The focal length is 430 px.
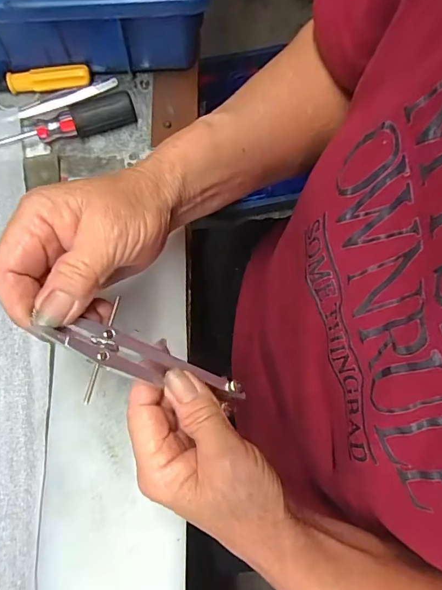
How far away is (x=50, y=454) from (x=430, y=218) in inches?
10.00

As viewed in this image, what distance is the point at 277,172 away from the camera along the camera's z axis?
0.299 metres

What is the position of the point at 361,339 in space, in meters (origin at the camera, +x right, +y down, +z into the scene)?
(0.066, 0.023, 0.205)

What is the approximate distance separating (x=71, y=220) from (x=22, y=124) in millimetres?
224

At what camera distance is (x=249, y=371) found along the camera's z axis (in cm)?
37.3

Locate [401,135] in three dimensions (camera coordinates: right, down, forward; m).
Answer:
(0.072, -0.062, 0.184)

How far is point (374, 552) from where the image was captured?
8.64 inches

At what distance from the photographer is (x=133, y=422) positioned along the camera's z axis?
0.682 feet

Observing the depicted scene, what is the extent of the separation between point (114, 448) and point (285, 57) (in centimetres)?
27.6

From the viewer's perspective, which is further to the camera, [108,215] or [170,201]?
[170,201]

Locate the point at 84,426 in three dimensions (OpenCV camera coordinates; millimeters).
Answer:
(-93, 91, 273)

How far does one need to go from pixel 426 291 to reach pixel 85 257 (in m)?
0.144

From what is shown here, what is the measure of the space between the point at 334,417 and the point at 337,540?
2.52 inches

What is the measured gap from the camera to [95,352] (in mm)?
197

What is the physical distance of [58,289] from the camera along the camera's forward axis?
7.52 inches

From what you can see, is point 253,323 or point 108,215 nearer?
point 108,215

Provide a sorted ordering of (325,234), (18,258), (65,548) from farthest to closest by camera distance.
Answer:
(65,548) > (325,234) > (18,258)

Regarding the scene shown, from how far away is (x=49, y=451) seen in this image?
0.875 feet

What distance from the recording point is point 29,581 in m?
0.240

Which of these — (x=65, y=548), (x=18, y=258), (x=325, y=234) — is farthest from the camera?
(x=65, y=548)

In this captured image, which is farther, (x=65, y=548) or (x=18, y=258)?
(x=65, y=548)

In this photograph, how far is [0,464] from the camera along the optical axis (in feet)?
0.877

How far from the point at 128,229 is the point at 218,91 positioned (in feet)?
3.840
